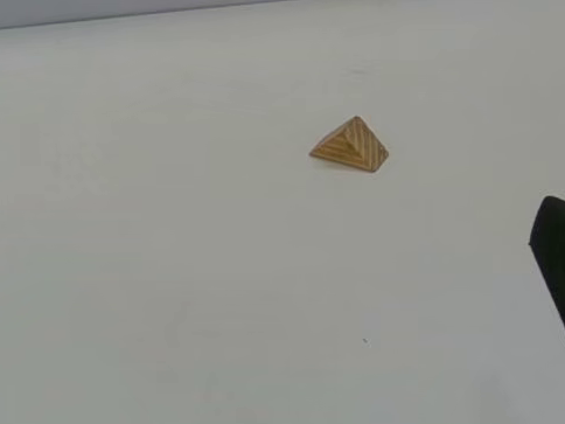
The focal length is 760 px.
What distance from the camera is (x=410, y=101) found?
1.873 feet

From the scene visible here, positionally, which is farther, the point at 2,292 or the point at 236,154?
the point at 236,154

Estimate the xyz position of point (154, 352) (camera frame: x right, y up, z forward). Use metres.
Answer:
(-0.066, -0.072, 0.381)

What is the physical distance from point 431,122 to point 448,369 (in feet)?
0.737

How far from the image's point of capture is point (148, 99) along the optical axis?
0.585 metres

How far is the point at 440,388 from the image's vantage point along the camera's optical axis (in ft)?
1.189

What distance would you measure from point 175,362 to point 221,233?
105mm

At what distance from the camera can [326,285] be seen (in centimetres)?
41.8

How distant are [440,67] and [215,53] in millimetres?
185

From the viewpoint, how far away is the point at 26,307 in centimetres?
40.7

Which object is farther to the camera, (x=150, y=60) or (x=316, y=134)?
(x=150, y=60)

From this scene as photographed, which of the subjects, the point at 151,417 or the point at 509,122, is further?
the point at 509,122

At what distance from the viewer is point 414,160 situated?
510mm

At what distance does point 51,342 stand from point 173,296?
71 mm

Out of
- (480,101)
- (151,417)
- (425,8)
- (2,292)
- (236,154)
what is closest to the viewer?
(151,417)

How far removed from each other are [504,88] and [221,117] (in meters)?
0.211

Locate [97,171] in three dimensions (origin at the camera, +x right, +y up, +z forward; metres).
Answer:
(-0.128, 0.028, 0.511)

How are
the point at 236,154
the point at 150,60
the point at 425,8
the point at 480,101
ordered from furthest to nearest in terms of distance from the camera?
the point at 425,8, the point at 150,60, the point at 480,101, the point at 236,154

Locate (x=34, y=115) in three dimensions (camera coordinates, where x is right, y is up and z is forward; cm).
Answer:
(-19.4, 7.5, 57.4)

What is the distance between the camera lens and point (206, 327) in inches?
15.53

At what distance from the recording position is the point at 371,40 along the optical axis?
0.650 meters

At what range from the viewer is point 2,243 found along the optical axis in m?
0.452

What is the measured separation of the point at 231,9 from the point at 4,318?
0.414 m
